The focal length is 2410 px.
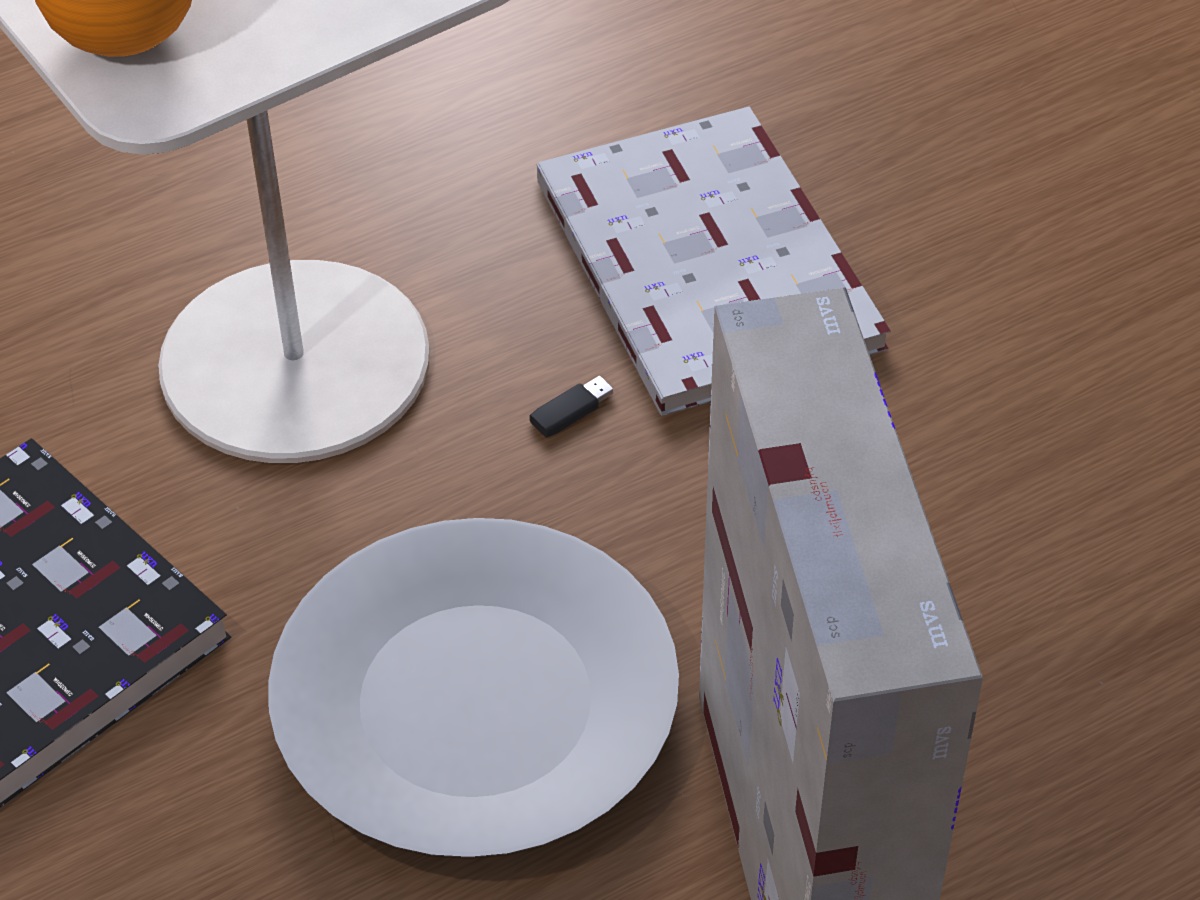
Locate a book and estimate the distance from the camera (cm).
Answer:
(693, 242), 136.7 cm

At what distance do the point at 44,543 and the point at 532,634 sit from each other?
0.25 meters

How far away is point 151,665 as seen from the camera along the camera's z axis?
1.18 m

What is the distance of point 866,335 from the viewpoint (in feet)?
4.33

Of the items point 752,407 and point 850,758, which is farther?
point 752,407

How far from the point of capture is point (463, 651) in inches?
47.16

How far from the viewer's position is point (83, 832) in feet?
3.73

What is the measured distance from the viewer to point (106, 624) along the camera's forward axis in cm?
119.1

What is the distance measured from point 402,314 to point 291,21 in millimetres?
296

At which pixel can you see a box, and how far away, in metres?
(826,618), 0.869 metres

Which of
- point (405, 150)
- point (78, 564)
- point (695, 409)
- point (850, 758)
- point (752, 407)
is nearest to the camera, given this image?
point (850, 758)

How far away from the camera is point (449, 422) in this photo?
130.1cm

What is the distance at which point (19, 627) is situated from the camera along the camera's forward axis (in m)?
1.19

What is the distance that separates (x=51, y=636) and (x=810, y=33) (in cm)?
62.3

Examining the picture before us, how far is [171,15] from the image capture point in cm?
103.0

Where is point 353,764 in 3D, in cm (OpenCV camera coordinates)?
(-11.7, 15.0, 114.9)

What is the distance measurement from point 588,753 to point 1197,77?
2.028ft

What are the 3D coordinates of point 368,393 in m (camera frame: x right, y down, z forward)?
(-0.125, -0.031, 1.305)

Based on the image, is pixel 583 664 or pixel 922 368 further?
pixel 922 368
